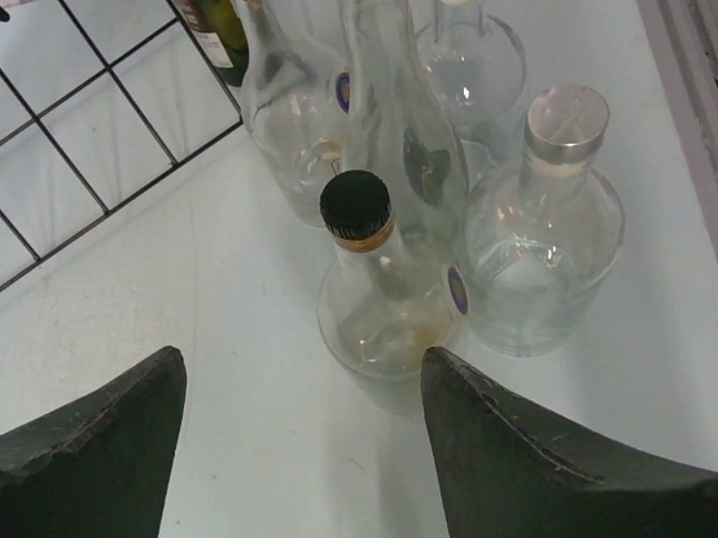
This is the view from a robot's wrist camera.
Input: Kindly provide the distance between the small bottle @ (468, 44) and the black cap @ (357, 209). No need to be exact. Write numbers in words.
Output: one hundred eighty-five millimetres
Input: check: width of the black cap @ (357, 209) < 12 millimetres?
Output: no
Input: Depth of the black cap @ (357, 209) from the viewer? No need to be exact. Write numbers in words.
Output: two hundred twenty millimetres
Input: What's the z-distance of the small bottle @ (468, 44) from the camera? No need to be exact. Write numbers in words.
Output: three hundred thirty-nine millimetres
